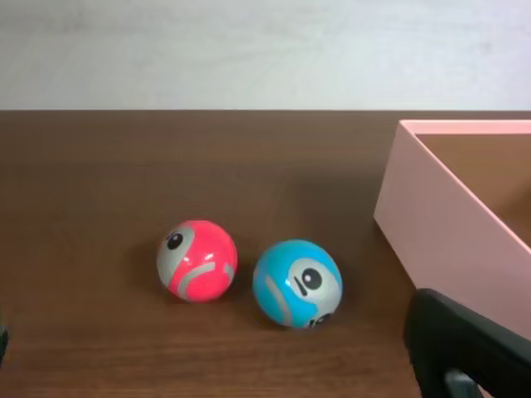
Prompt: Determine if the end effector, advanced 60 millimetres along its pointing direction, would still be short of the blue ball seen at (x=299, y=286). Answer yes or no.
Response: yes

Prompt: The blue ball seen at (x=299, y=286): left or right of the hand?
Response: right

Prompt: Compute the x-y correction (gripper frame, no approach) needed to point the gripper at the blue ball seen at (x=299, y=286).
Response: 57 millimetres to the right and 114 millimetres down

